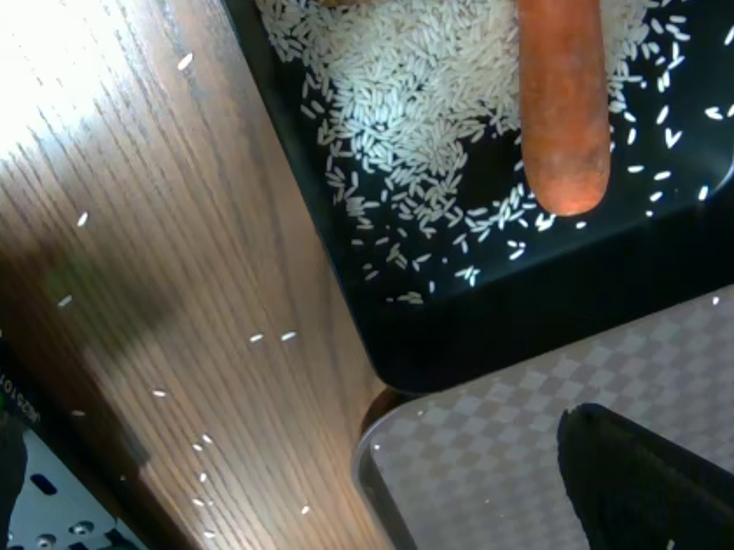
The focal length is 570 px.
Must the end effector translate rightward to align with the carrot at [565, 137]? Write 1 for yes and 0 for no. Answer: 1
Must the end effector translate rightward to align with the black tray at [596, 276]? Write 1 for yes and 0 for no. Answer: 1
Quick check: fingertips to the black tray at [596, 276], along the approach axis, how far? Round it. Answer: Roughly 0.14 m ahead of the tips.
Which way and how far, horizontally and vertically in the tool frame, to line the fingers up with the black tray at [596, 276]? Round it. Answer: Move the gripper 0.13 m to the right and 0.05 m down.
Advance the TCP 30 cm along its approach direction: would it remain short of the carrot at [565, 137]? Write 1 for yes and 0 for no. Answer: 0
